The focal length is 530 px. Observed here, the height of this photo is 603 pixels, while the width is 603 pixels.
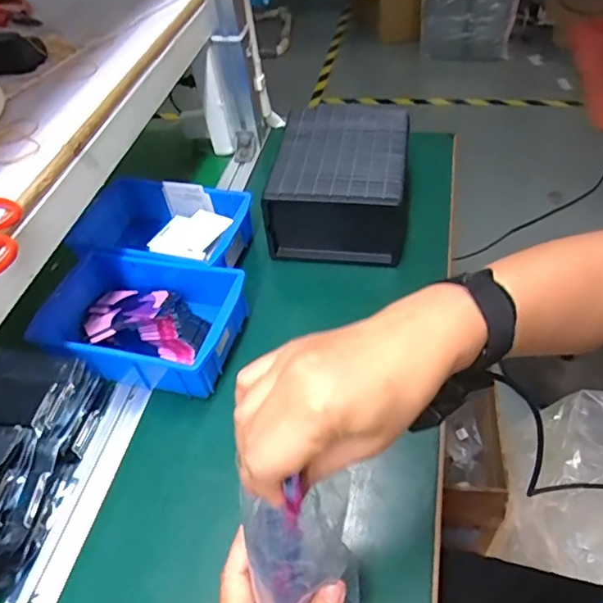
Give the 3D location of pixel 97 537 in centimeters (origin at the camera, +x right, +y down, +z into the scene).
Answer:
(-17.9, 20.7, 46.7)

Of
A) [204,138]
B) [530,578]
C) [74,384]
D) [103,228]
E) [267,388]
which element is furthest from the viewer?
[204,138]

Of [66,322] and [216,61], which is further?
[216,61]

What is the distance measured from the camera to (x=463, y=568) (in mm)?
590

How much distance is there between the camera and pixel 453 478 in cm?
110.5

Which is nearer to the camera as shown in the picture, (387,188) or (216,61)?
(387,188)

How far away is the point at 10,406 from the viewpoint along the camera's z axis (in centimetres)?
50.1

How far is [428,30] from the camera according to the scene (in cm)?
237.7

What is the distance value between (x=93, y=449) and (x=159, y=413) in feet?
0.23

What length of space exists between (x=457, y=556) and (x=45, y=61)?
0.70 metres

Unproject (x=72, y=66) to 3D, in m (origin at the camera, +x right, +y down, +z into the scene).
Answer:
(-0.231, -0.238, 0.549)

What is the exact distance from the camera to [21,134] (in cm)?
46.9

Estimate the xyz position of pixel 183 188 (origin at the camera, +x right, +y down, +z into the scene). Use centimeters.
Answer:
(-14.7, -14.2, 67.5)

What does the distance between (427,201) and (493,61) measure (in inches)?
78.35

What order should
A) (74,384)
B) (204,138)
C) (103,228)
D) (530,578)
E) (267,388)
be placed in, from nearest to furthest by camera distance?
(267,388), (74,384), (530,578), (103,228), (204,138)

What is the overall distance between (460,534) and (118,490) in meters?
0.73

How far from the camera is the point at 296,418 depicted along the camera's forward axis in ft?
0.83

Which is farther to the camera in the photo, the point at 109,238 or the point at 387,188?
the point at 109,238

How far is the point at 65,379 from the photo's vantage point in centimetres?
51.2

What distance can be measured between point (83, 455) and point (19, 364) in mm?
113

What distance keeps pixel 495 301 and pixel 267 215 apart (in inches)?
14.77

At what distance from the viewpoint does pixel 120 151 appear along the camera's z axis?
0.54 meters

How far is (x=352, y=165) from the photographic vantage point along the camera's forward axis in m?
0.63
